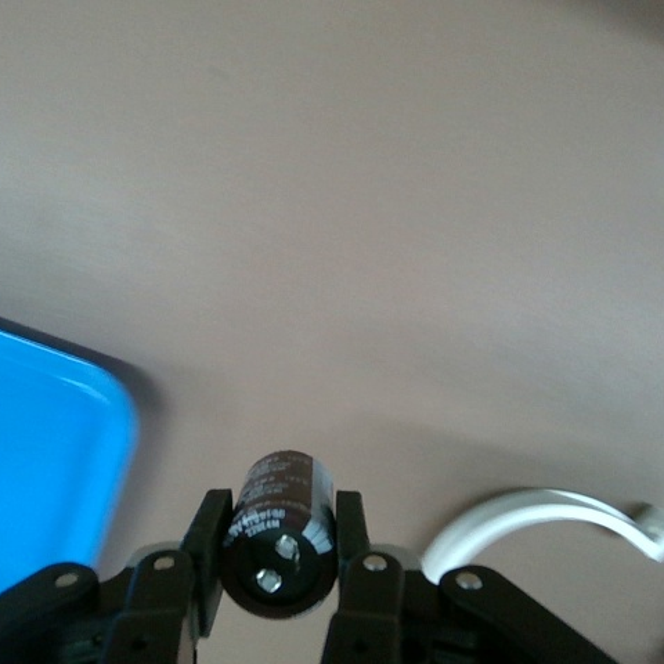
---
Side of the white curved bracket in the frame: right.
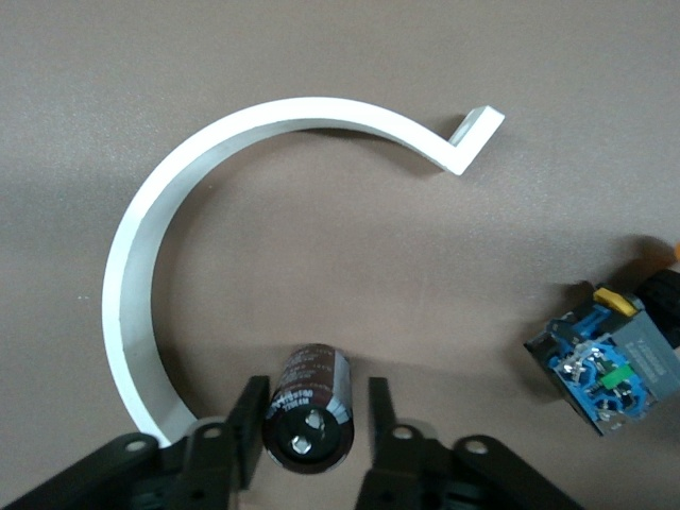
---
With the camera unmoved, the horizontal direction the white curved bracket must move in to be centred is right.
